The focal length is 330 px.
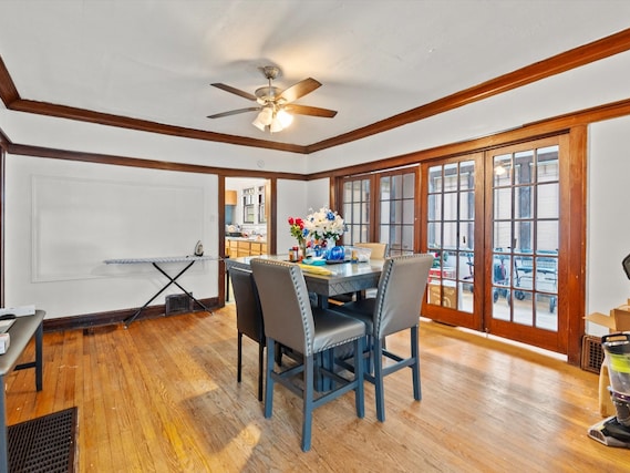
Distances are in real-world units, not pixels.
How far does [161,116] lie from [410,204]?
3.24 meters

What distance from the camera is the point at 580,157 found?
2779 millimetres

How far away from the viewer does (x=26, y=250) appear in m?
3.50

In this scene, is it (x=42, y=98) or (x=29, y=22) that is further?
(x=42, y=98)

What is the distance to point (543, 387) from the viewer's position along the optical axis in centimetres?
250

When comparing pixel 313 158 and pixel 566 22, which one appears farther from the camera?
pixel 313 158

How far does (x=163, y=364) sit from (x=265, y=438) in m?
1.39

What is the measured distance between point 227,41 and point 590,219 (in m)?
3.09

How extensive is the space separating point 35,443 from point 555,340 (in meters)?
3.85

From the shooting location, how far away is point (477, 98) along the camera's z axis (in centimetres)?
335

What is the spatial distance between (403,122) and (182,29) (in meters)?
2.71

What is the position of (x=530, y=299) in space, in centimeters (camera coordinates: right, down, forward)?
(200, 59, 320)

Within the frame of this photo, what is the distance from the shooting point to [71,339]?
3385 mm

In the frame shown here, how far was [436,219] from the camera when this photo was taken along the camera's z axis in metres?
3.95

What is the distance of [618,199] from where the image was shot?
2.61 m

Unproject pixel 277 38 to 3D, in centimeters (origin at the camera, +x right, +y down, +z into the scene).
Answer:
(-27, -139, 233)

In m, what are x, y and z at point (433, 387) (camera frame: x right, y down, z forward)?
(0.86, 1.10, 2.49)

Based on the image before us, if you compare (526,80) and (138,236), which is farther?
(138,236)

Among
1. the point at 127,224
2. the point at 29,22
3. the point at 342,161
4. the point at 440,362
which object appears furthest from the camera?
the point at 342,161

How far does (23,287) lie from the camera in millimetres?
3499

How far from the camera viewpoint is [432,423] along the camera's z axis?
80.3 inches

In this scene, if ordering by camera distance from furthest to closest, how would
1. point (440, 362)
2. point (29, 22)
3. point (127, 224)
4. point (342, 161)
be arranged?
point (342, 161) > point (127, 224) > point (440, 362) > point (29, 22)

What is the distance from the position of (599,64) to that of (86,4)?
3585mm
